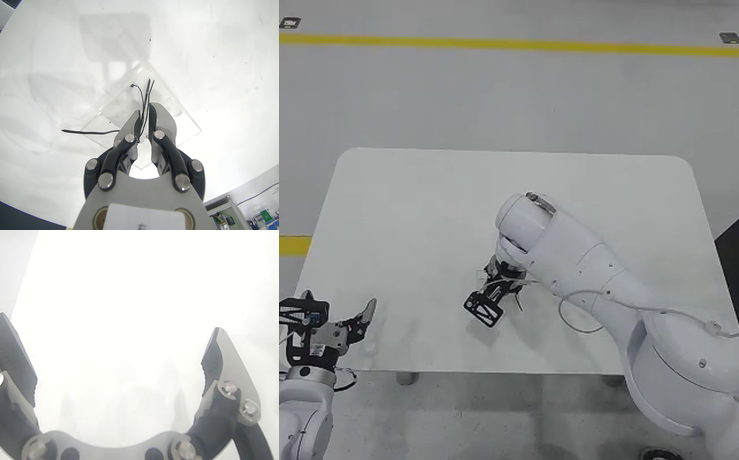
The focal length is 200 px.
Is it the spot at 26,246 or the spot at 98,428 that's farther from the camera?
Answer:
The spot at 26,246
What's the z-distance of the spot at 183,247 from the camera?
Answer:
12.4 in
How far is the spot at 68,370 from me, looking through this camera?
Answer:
8.9 in
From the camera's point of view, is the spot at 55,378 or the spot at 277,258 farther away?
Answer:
The spot at 277,258
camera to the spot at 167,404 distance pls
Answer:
8.2 in
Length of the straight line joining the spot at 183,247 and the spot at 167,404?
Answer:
9.7 in
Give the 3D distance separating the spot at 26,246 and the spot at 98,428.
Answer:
67.9 in
